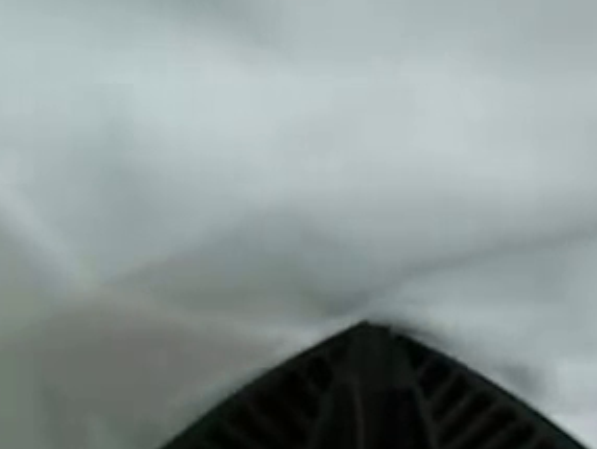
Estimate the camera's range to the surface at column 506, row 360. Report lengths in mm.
121

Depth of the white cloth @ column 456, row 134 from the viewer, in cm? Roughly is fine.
11

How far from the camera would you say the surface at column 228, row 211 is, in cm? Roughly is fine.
11

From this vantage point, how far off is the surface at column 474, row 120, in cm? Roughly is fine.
11

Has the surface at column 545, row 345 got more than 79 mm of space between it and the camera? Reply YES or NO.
YES.

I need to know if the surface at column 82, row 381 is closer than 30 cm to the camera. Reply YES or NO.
YES.

